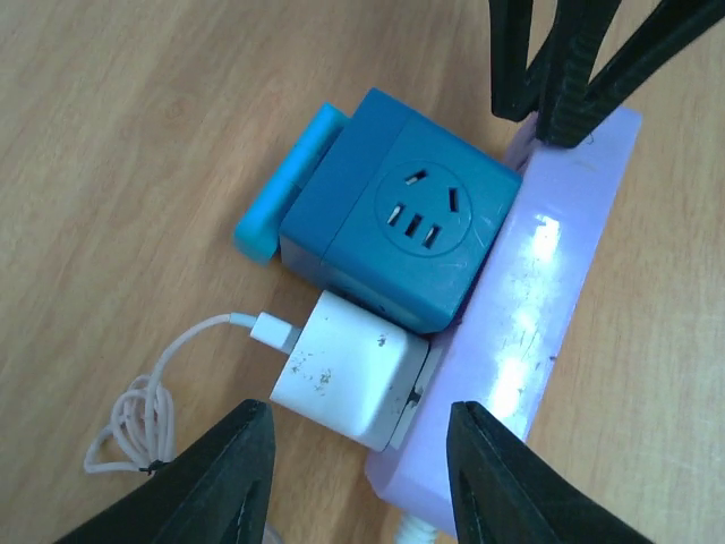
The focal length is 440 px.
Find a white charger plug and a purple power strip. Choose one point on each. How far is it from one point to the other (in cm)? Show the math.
White charger plug: pixel (346, 368), depth ≈ 14.4 cm
Purple power strip: pixel (544, 283), depth ≈ 13.4 cm
Offset in the image plane ≈ 6.7 cm
Depth offset = 14.4 - 13.4 = 1.0 cm
Straight-line distance = √(offset in the image plane² + depth offset²) = √(6.7² + 1.0²) = 6.8 cm
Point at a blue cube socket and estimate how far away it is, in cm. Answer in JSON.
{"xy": [397, 221], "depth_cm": 13.5}
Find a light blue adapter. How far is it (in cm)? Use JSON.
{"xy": [289, 181], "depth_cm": 15.9}
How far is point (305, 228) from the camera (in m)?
0.135
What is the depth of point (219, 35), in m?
0.261
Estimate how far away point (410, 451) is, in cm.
12.3
